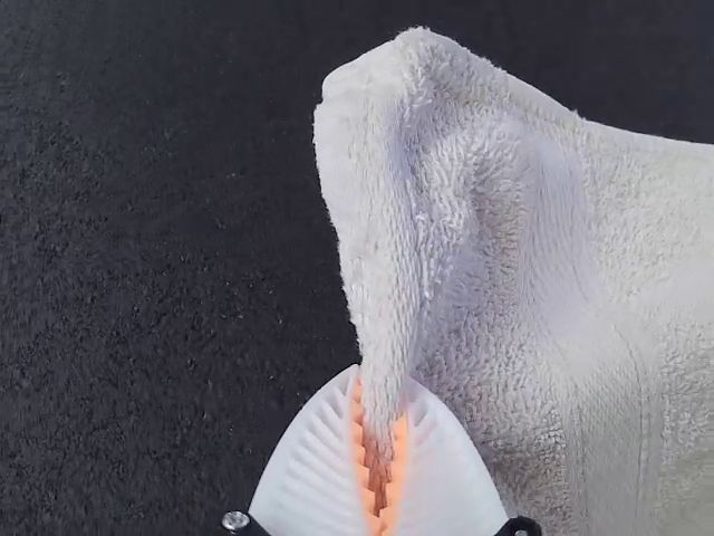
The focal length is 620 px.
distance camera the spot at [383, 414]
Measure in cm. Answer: 11.4 centimetres
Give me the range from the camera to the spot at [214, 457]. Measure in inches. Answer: 5.8 inches
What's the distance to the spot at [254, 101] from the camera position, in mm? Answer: 181 millimetres
